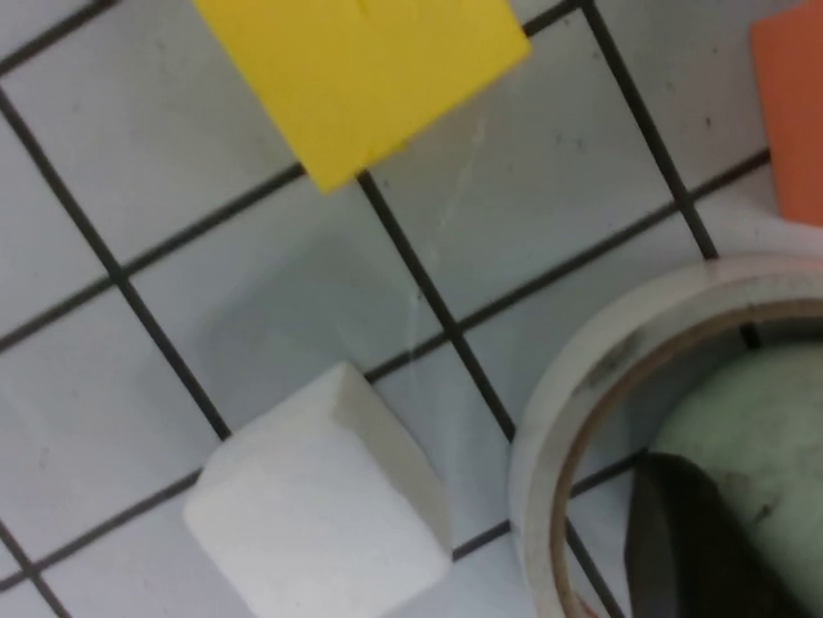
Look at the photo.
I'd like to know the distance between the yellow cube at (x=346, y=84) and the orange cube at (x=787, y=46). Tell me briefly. Straight line: 0.071 metres.
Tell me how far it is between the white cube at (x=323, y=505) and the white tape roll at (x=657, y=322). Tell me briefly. Just about 0.067 metres.
